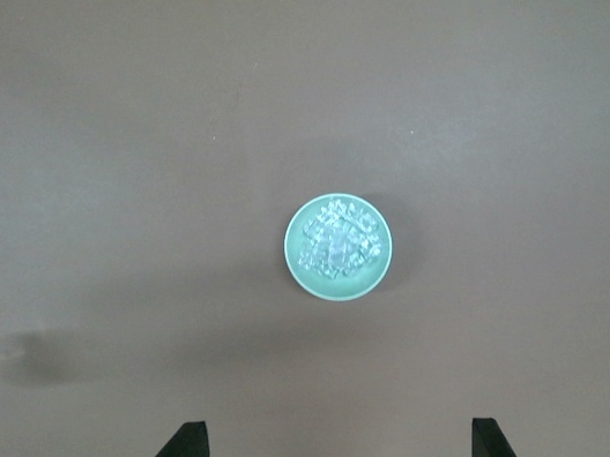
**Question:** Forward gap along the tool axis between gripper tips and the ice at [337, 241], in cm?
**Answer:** approximately 42.9 centimeters

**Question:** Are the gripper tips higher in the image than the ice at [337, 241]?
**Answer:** no

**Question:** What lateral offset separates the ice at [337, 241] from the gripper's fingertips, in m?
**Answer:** left: 0.027 meters

